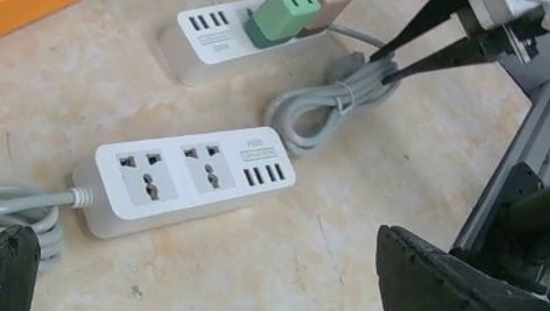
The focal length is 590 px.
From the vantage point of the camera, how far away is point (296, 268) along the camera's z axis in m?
0.440

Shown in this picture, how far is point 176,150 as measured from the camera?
372mm

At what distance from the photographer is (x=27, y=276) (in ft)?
0.449

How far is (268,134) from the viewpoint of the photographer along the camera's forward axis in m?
0.437

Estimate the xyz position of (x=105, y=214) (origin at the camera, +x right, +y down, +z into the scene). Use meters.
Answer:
(-0.098, 0.034, 0.329)

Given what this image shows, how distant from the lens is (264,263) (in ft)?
1.387

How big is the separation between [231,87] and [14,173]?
0.650 ft

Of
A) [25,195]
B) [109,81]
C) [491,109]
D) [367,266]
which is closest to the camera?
[25,195]

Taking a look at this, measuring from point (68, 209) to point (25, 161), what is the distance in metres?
0.040

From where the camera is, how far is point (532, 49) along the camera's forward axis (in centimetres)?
43.8

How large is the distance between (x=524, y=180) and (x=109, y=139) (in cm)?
47.4

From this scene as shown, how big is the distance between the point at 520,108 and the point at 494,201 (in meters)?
0.189

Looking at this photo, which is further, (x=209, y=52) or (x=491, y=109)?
(x=491, y=109)

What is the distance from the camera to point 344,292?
17.95 inches

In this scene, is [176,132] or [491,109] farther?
[491,109]

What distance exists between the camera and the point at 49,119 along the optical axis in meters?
0.371

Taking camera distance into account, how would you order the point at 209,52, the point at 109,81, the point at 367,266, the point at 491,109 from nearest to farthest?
the point at 109,81 → the point at 209,52 → the point at 367,266 → the point at 491,109

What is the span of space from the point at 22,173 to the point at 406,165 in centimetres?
35.8

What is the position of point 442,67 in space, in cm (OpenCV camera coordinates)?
(12.9, -6.8, 47.9)

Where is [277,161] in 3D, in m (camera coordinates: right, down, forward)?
(0.000, 0.005, 0.432)

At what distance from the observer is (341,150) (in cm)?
52.8

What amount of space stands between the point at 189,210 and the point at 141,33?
16.1cm

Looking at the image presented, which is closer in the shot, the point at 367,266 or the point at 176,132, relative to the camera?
the point at 176,132
